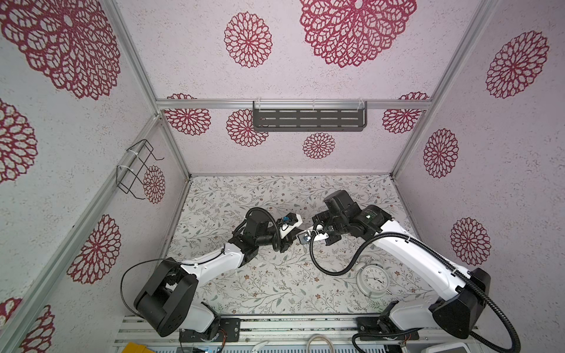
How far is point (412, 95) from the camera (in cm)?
93.9
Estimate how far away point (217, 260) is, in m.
0.539
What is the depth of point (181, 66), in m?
0.846
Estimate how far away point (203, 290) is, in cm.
84.6
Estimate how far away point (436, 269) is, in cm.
43.3
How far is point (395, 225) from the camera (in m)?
0.506
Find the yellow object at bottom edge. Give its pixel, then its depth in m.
(131, 347), 0.709 m
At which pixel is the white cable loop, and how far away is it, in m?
(308, 341), 0.720 m
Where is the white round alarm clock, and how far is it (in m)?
(372, 281), 0.826 m
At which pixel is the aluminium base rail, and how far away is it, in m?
(260, 330), 0.770 m
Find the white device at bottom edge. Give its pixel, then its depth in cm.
(458, 347), 68.7 cm
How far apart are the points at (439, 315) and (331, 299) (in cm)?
42.0
